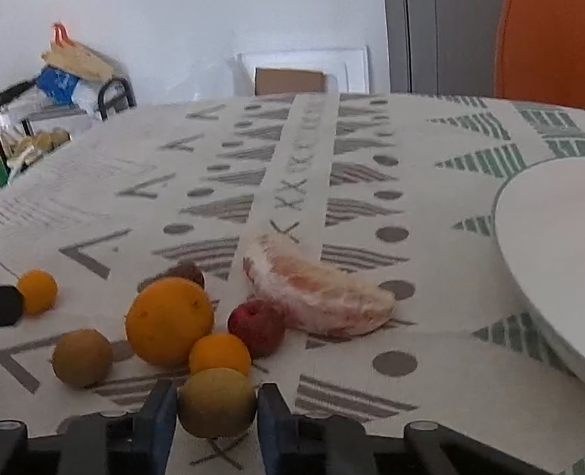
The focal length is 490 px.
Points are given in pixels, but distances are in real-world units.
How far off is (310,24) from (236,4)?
0.890 feet

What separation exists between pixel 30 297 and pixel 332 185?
0.660 ft

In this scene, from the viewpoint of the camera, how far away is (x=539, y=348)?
193 mm

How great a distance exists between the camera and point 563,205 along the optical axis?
9.64 inches

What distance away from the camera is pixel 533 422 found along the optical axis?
163 millimetres

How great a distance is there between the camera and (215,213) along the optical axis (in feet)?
1.002

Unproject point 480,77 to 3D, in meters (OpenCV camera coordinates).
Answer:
(0.658, -0.552, 1.543)

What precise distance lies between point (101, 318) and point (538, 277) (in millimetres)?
214

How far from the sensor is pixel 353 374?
0.638ft

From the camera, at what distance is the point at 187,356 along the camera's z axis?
19.3 centimetres

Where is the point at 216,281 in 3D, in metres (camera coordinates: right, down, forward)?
(-0.039, 0.023, 0.252)

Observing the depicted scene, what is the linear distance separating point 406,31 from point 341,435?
1.658 m

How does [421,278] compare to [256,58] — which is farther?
[256,58]

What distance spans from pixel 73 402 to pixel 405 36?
161.9cm

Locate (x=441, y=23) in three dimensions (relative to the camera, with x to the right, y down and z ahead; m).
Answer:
(0.514, -0.715, 1.483)

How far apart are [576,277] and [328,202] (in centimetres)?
15.7

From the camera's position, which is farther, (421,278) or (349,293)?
(421,278)

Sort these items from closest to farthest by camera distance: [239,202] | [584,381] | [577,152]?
[584,381]
[239,202]
[577,152]

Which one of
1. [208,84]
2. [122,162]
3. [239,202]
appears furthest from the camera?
[208,84]

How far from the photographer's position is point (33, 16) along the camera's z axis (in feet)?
5.609

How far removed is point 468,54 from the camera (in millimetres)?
1512

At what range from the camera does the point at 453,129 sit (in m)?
0.395

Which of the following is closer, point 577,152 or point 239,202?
point 239,202
